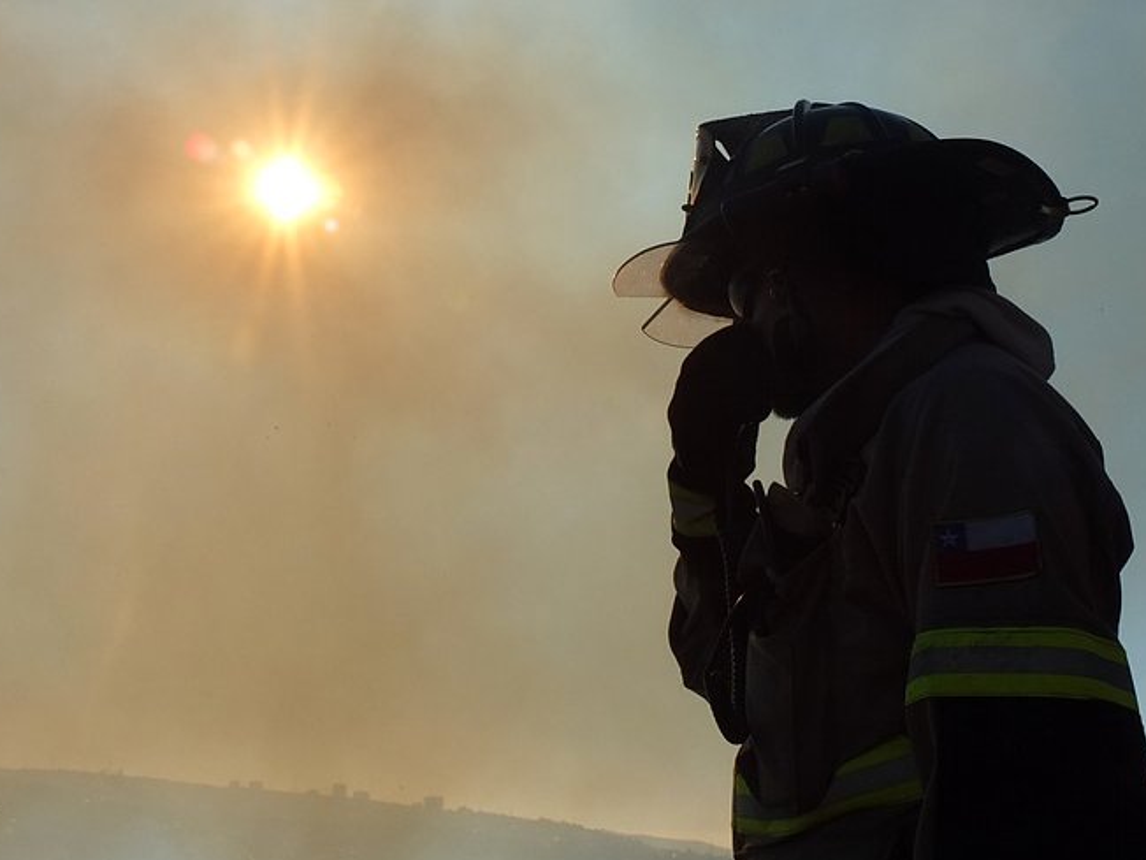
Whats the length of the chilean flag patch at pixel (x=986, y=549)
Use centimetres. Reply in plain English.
Around 8.6 cm, longest side.

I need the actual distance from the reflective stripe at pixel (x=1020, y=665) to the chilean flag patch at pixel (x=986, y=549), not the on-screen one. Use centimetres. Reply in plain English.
About 9.7 cm apart.

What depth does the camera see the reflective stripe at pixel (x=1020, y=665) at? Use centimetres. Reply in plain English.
Roughly 80.7 cm.

